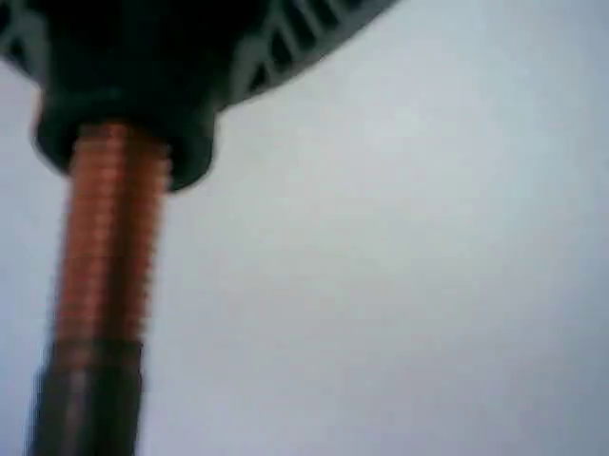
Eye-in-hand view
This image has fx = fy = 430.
Tell me the distance from the camera to pixel x=14, y=305. Use inches. Somewhere near 9.0 inches.
What's the camera's distance to pixel x=456, y=377 (inches)? It's 8.5 inches away.
I'd like the distance from the camera to pixel x=540, y=354. Use inches. Its depth is about 8.8 inches.
Judging from the image, how far is pixel x=158, y=281 from pixel x=424, y=396 (inches)? It comes to 6.0 inches.
Camera-wise, pixel x=158, y=281 or pixel x=554, y=435, which is closer? Looks like pixel x=554, y=435.
Guess how far pixel x=424, y=396 is from the lens. Use inches. It's about 8.2 inches away.
Please give distance of pixel x=14, y=305 from pixel x=456, y=377. Use inches. Straight line: 9.2 inches.
